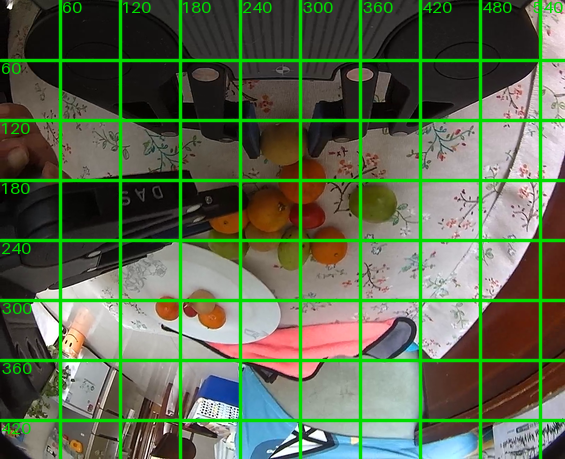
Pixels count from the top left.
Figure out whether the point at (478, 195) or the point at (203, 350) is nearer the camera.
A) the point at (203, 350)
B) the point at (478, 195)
B
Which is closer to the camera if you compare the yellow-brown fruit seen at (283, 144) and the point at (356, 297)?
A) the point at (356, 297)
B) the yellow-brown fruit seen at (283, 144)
B
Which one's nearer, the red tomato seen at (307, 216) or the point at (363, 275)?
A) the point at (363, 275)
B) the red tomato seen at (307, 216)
B
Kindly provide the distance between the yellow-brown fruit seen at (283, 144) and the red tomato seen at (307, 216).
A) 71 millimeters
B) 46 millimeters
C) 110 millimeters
A
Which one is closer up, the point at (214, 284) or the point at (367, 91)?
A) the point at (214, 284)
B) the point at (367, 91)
B
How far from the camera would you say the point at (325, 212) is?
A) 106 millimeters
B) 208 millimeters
B
